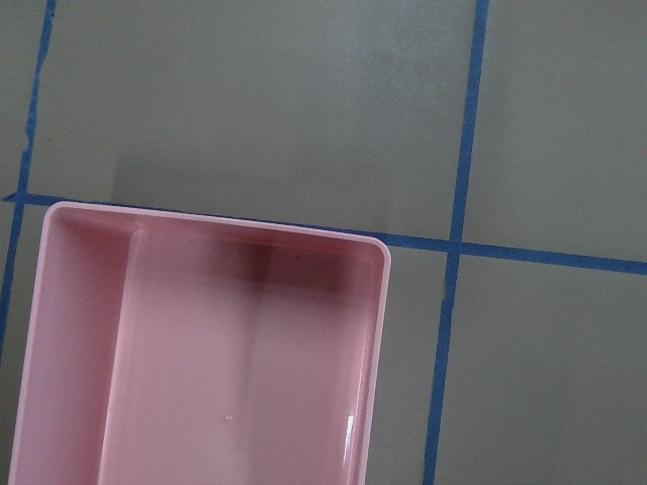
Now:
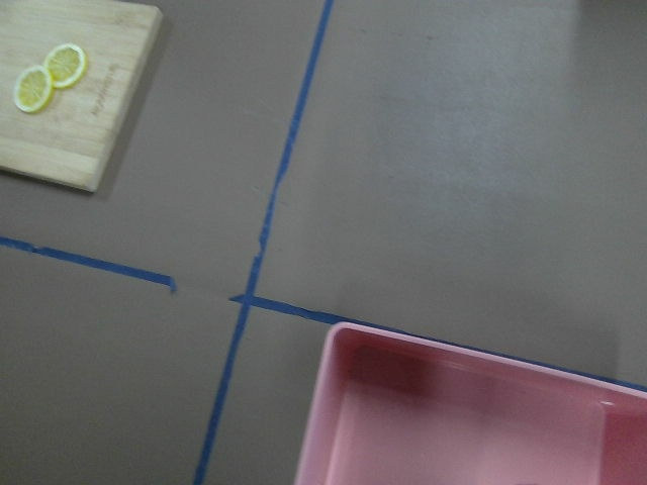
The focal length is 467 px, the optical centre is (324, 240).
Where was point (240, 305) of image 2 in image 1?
[13, 205]
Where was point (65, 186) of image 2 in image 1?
out of view
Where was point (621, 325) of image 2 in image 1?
[393, 180]
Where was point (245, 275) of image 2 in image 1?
[15, 172]
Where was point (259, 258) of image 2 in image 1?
[28, 151]
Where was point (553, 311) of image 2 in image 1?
[327, 173]
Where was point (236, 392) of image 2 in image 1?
[20, 294]
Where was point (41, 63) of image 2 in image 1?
out of view
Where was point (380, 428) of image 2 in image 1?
[162, 310]
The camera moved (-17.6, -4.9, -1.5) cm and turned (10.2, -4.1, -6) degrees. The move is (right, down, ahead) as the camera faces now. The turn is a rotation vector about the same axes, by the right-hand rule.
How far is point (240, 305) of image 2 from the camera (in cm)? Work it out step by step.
Match in image 1: (13, 205)
Lens distortion: small
Without the rotation = (13, 205) rotated by (-10.2, 4.1, 6) degrees = (61, 259)
Disparity in x = 61 - 240 = -179 px
Pixels from centre = 61 - 324 = -263 px
Depth = (focal length * move right - pixels from centre * move ahead) / disparity = (467 * (-17.6) - (-263) * (-1.5)) / (-179) = (-8219.2 - 394.5) / (-179) = -8613.7 / (-179) = 48.1 cm
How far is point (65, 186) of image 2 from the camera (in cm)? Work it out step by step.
Match in image 1: out of view, so can't triangulate
Estimated depth ~ 55.1 cm
